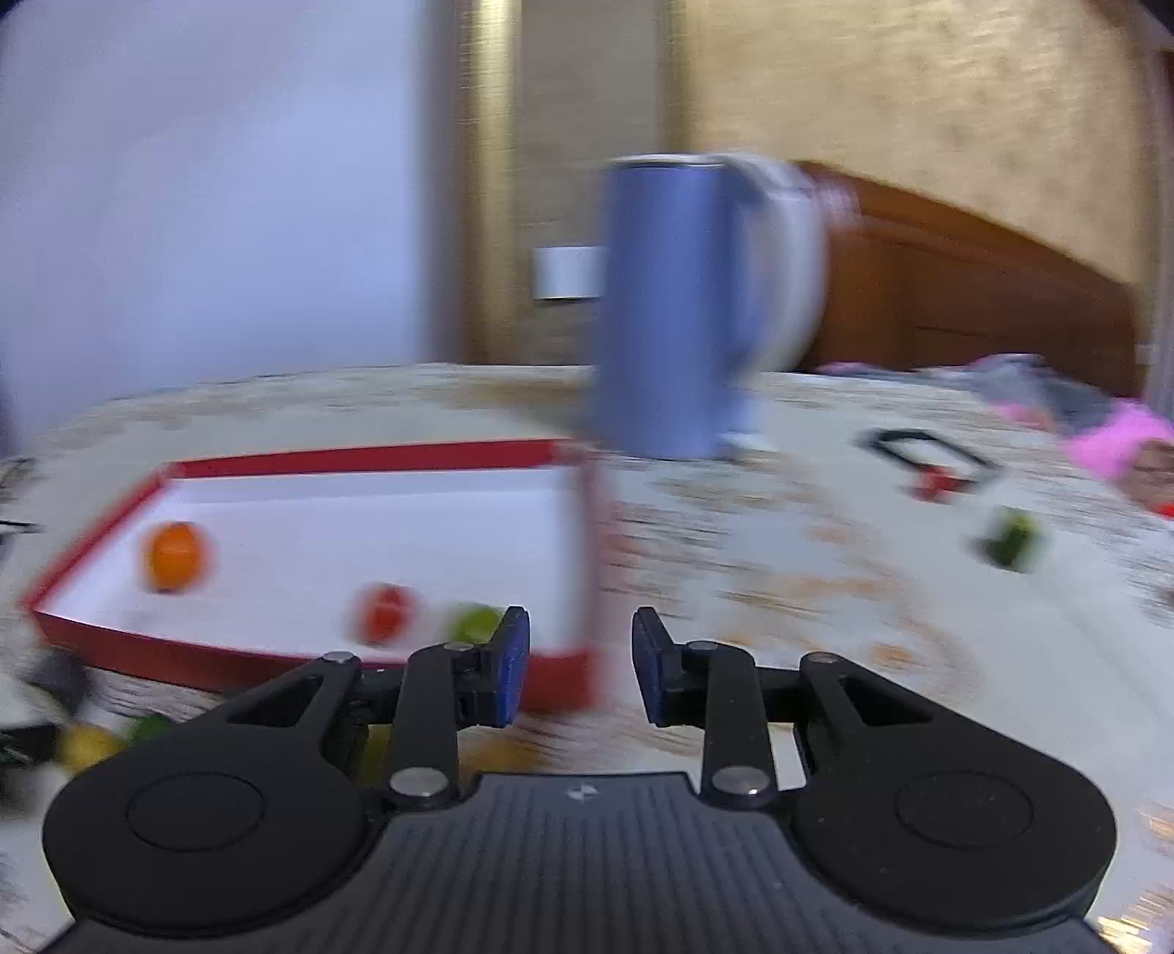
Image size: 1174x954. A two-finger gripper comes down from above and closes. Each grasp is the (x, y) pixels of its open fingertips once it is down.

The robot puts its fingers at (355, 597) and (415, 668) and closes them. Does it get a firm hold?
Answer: Yes

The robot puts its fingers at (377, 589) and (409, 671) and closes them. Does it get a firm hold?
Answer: Yes

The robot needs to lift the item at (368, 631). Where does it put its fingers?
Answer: [[339, 652], [433, 602]]

